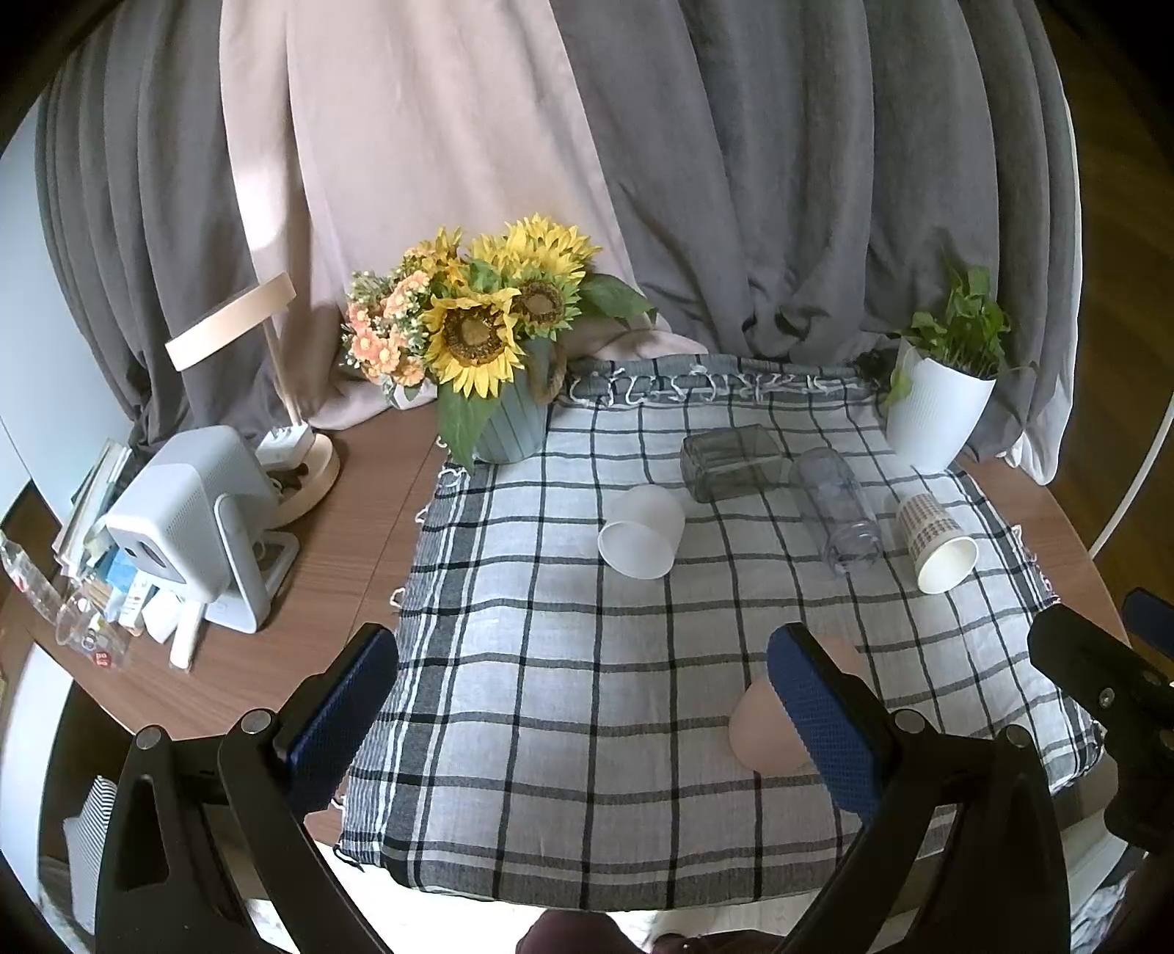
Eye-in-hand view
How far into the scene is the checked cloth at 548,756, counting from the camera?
The distance between the lens and the checked cloth at 548,756 is 29.1 centimeters.
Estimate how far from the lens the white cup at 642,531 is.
The camera is separated from the white cup at 642,531 by 36.8 centimeters.
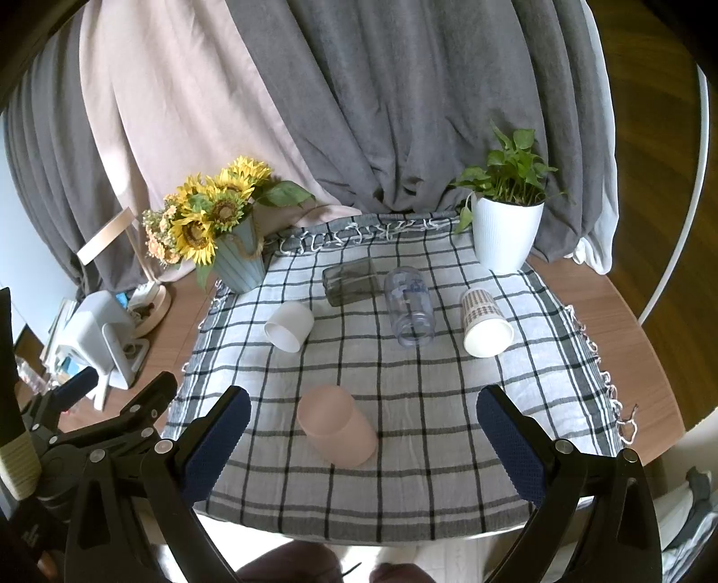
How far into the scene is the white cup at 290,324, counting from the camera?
The distance between the lens and the white cup at 290,324 is 40.8 centimeters.
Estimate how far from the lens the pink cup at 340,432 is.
The camera is separated from the pink cup at 340,432 by 23.8 centimeters.
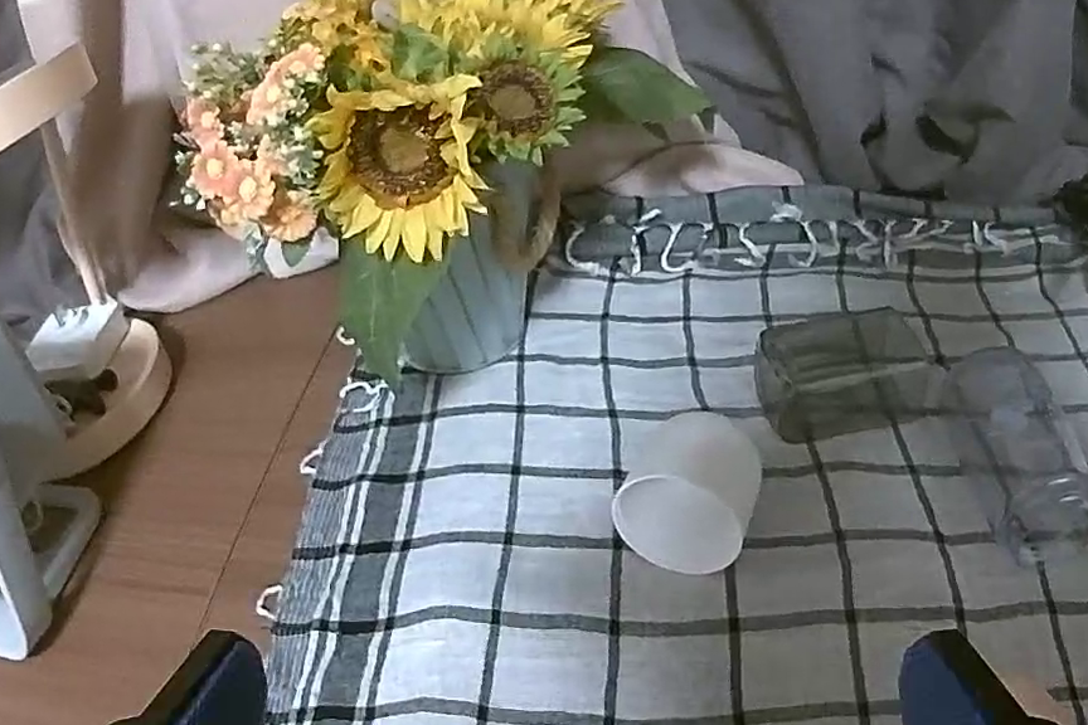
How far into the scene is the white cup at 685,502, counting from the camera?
The distance between the lens and the white cup at 685,502 is 37.3 centimeters.
